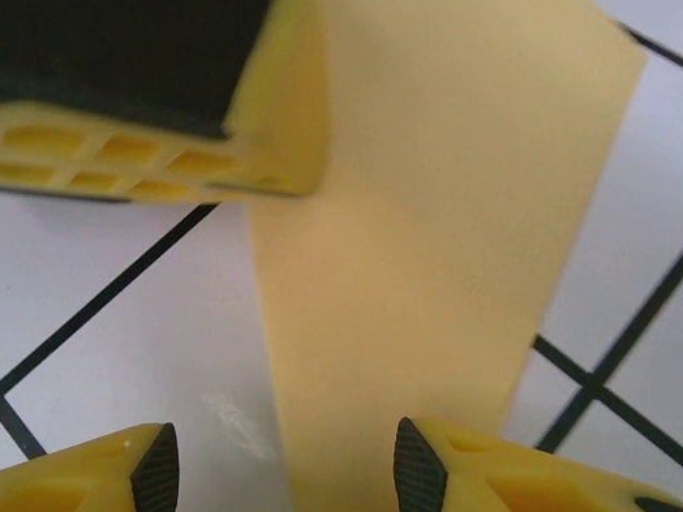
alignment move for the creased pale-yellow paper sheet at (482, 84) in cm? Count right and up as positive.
(5.7, 5.2)
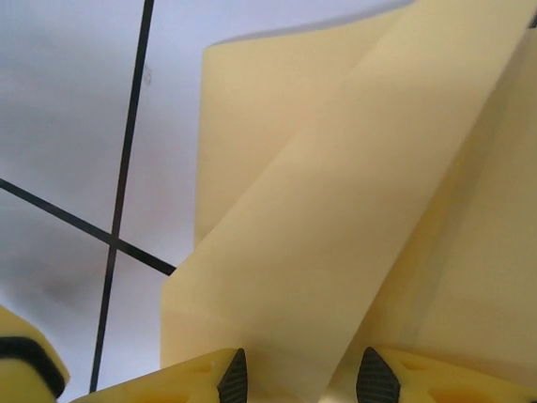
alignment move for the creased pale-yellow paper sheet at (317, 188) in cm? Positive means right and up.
(0.2, 4.2)
